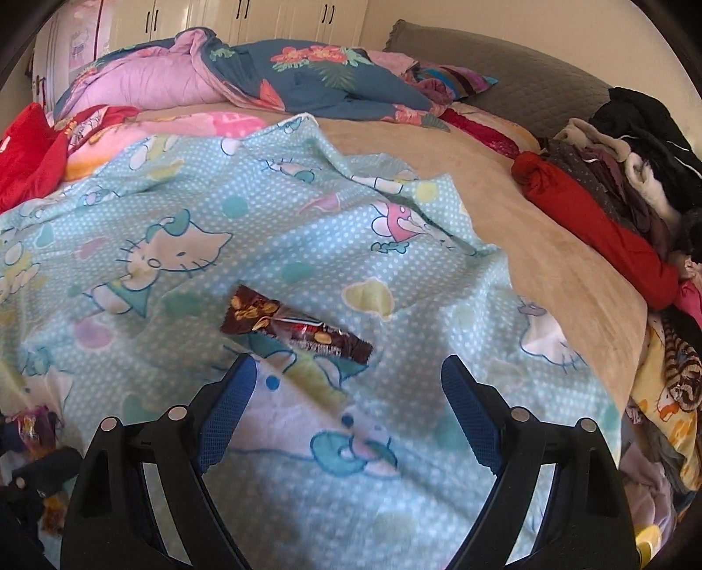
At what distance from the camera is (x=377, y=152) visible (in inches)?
16.96

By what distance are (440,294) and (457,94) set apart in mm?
1349

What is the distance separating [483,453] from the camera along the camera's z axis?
2.59 inches

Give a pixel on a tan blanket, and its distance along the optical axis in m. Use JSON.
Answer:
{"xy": [505, 206], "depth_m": 0.382}

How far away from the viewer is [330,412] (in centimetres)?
11.6

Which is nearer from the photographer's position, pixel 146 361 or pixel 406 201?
pixel 146 361

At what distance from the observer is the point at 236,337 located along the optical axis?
13.0 cm

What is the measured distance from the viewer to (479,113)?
92.7 cm

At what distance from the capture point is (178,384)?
11.2 centimetres

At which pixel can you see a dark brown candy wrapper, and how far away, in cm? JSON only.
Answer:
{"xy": [294, 325], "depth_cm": 13.8}

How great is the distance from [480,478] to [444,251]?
170mm

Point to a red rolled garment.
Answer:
(588,228)

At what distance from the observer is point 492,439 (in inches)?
2.50

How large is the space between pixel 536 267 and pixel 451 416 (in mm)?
253

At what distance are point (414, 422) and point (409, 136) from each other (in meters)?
0.645

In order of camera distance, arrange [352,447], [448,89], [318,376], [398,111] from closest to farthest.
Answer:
[352,447]
[318,376]
[398,111]
[448,89]

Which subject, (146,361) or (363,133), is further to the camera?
(363,133)

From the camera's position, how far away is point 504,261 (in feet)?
0.705

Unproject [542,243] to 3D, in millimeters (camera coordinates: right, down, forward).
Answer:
(287, -66, 322)

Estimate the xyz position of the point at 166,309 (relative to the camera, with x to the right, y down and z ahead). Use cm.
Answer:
(-10.4, 1.3, 12.8)
